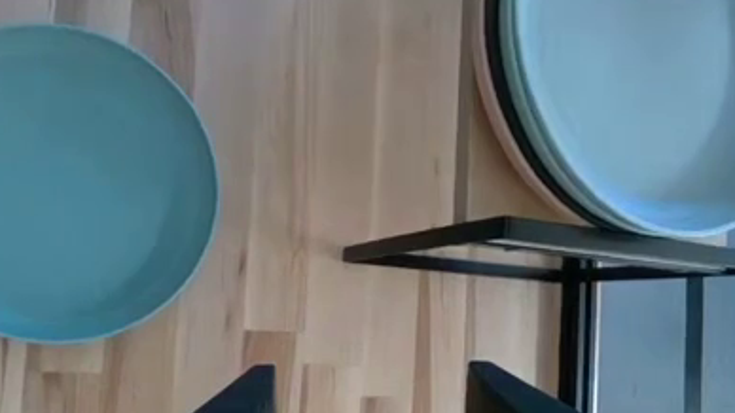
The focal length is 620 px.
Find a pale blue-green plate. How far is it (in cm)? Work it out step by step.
Position in the image: (44, 182)
Edge pixels: (45, 25), (45, 341)
Size in pixels = 341 − 25 = 316 px
Actual size ≈ 18.7 cm
Distance from the camera = focal length × actual size / size in pixels = 620 × 18.7 / 316 = 36.7 cm
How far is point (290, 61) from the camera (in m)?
0.43
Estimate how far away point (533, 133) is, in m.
0.28
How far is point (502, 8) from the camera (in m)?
0.27
